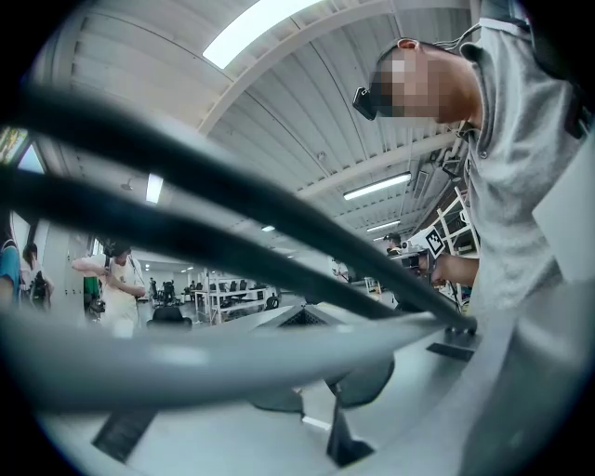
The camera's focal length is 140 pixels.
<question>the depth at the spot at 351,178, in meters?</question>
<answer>2.201 m</answer>
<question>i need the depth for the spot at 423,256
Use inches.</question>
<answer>10.4 in</answer>
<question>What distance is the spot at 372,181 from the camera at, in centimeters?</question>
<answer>259.4 cm</answer>
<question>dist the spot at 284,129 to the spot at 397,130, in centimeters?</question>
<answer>153.6 cm</answer>
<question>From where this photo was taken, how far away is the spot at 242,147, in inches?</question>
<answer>60.7 in</answer>
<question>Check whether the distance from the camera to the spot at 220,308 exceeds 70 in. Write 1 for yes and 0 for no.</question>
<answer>1</answer>
